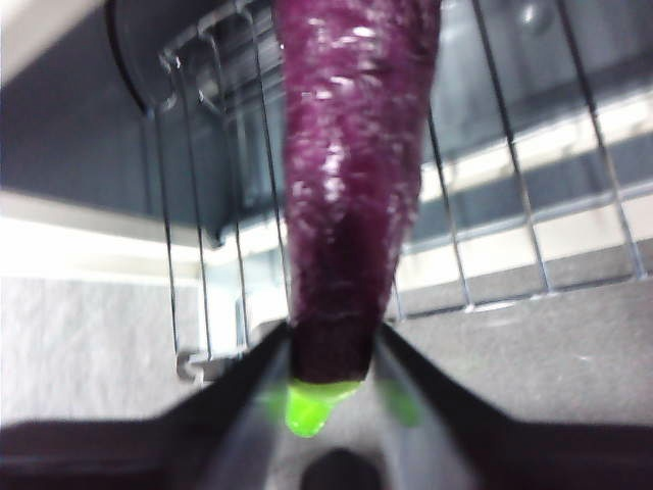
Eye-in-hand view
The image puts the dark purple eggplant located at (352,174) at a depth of 0.097 meters.
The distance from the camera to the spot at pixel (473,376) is 0.216 meters.
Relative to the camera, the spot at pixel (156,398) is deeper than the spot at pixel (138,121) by 0.098 meters.
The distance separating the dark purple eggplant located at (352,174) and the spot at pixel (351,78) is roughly 0.019 meters.
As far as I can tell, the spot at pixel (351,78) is 0.091 meters from the camera.
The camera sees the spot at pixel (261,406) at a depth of 0.092 meters.
